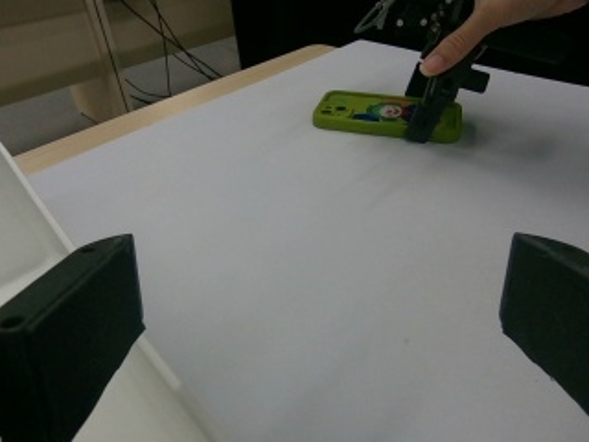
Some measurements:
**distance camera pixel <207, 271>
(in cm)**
27.3 centimeters.

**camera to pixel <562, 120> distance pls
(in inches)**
17.0 inches.

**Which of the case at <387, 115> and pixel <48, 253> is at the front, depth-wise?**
Pixel <48, 253>.

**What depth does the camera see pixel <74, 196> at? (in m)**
0.346 meters.

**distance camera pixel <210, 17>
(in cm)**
175.5 centimeters.

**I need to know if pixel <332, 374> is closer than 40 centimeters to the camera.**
Yes.

